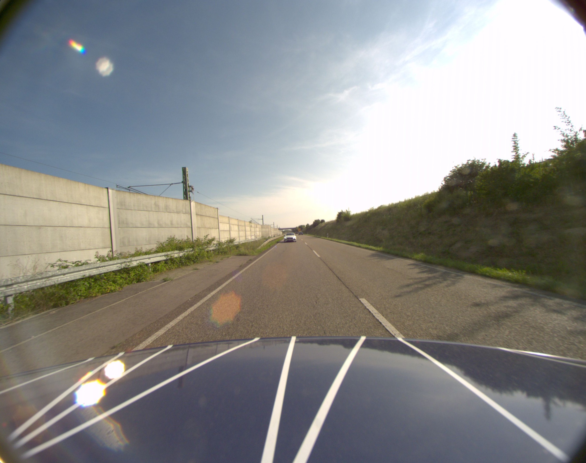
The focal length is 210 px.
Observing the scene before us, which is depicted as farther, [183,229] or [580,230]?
[183,229]

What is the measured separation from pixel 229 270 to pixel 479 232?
41.1ft

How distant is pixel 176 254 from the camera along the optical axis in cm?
964

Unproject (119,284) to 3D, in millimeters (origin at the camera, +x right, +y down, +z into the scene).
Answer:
(-5213, 1510, 6156)

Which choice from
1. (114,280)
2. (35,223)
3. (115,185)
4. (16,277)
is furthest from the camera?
(115,185)

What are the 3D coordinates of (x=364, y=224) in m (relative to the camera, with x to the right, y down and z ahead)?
(10.98, -1.44, 32.34)

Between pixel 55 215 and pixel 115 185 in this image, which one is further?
pixel 115 185

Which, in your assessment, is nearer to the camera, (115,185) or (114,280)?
(114,280)

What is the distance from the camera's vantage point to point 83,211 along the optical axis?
9.17m

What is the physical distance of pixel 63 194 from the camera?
27.7 ft

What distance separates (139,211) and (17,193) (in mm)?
4880

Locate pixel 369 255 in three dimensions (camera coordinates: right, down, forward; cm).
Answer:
(417, 121, 1137)

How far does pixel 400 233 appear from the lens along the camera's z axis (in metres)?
17.7

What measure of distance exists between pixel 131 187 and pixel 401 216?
25856 millimetres

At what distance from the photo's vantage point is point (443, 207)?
48.5 ft

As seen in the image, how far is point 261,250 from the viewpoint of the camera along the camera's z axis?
17112mm

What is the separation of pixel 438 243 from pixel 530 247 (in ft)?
14.7

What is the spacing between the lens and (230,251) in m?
15.6

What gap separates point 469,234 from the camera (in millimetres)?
10894

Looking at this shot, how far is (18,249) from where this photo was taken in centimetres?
695

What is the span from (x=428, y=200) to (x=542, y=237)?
11063mm

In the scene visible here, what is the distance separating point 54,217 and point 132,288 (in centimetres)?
531

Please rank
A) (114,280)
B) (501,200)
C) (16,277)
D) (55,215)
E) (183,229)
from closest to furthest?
1. (114,280)
2. (16,277)
3. (55,215)
4. (501,200)
5. (183,229)
